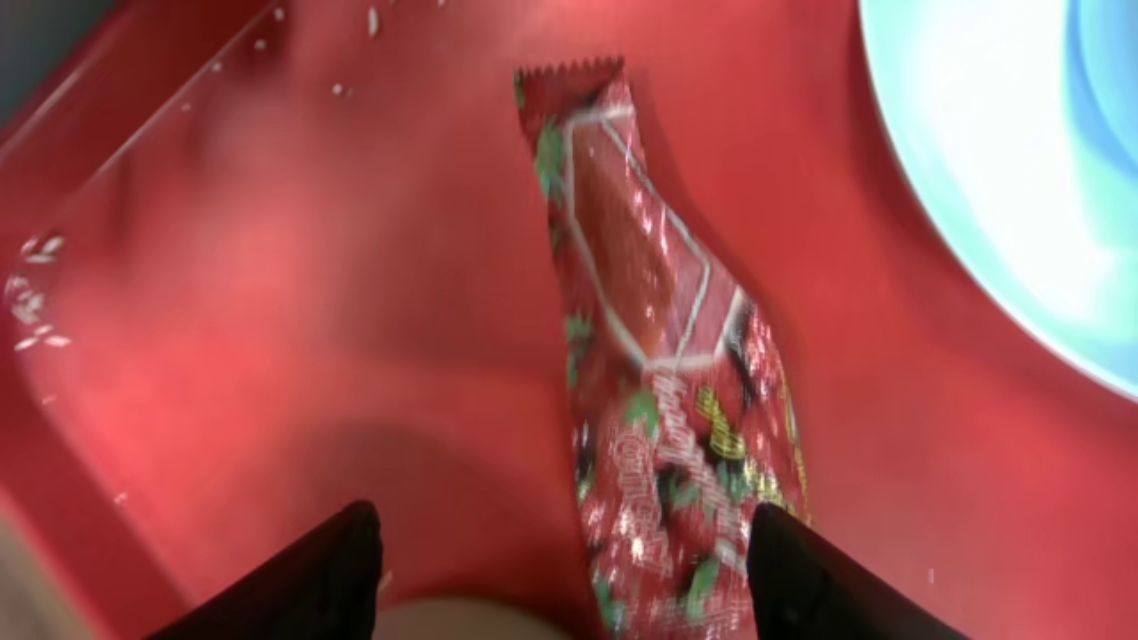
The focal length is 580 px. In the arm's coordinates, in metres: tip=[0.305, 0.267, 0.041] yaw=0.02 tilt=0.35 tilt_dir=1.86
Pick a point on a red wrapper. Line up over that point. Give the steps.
Red wrapper: at (689, 454)
Where the gripper would land: (582, 443)
Offset right in the picture ~ 0.025 m
Offset up in the picture ~ 0.000 m
Picture right, in the arm's axes = (cos(yaw), sin(yaw)) = (cos(0.02), sin(0.02)) = (1.000, 0.020)
Picture up, in the arm's axes = (-sin(yaw), cos(yaw)) = (-0.020, 1.000)
Move = offset right * picture right + offset up * picture up = 0.025 * (1.000, 0.020) + 0.000 * (-0.020, 1.000) = (0.025, 0.001) m
New position = tip + move = (0.305, 0.267) + (0.025, 0.001) = (0.330, 0.268) m
Length of the move = sqrt(0.025**2 + 0.001**2) = 0.025 m
Lined up before the move (within 0.02 m)? 0.025 >= 0.02, so no
